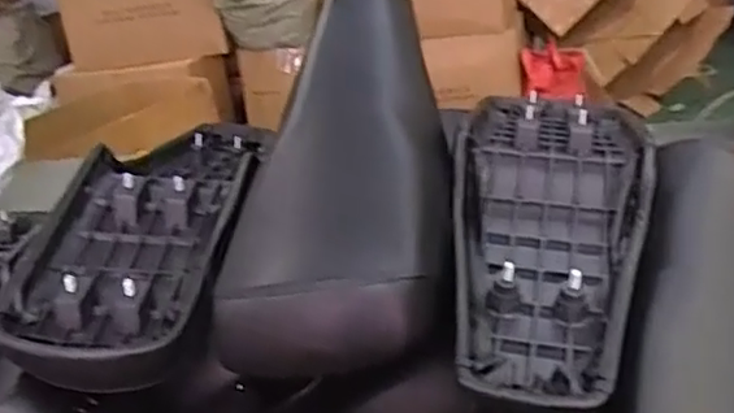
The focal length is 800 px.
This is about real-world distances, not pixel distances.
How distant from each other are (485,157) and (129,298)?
1.095 ft

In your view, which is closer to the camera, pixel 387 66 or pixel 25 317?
pixel 25 317

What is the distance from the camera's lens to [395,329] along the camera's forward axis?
0.55 metres

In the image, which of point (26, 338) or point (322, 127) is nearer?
point (26, 338)

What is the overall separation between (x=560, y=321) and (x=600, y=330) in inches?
1.32

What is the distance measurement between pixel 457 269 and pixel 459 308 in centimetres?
4.5

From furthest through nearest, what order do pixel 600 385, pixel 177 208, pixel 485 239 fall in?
pixel 177 208, pixel 485 239, pixel 600 385

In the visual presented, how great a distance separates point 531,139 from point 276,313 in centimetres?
33.8

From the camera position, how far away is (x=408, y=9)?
0.86 m

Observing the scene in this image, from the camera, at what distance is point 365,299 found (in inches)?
21.42

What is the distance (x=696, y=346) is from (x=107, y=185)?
0.55 metres

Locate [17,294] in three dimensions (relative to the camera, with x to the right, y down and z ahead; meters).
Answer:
(-0.287, 0.072, 0.651)

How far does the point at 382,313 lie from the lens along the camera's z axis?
0.55m

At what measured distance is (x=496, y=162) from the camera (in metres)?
0.74

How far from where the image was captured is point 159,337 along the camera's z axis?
0.62 metres

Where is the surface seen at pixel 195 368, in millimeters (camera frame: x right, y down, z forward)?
(-149, 140, 694)

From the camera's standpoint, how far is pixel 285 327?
547 millimetres

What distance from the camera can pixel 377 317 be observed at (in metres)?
0.55

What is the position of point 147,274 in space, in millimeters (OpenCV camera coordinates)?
(-190, 59, 691)

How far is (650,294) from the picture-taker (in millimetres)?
634

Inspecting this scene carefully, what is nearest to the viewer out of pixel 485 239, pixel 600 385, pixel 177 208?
pixel 600 385

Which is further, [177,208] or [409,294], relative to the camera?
[177,208]

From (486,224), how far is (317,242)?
156 mm
